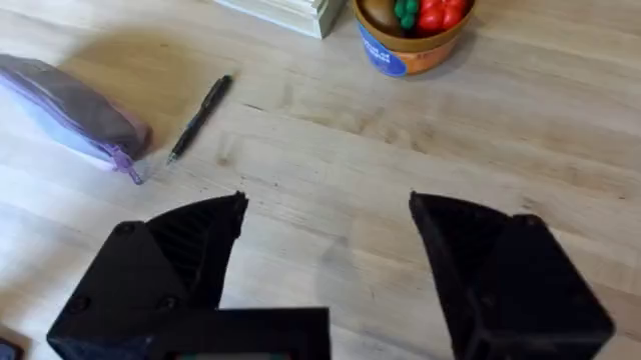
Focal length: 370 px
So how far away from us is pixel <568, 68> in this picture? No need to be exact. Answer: about 18 inches
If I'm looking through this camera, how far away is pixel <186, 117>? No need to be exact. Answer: about 20 inches
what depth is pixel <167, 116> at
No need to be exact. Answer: about 20 inches
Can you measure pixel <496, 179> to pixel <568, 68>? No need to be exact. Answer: about 7 inches
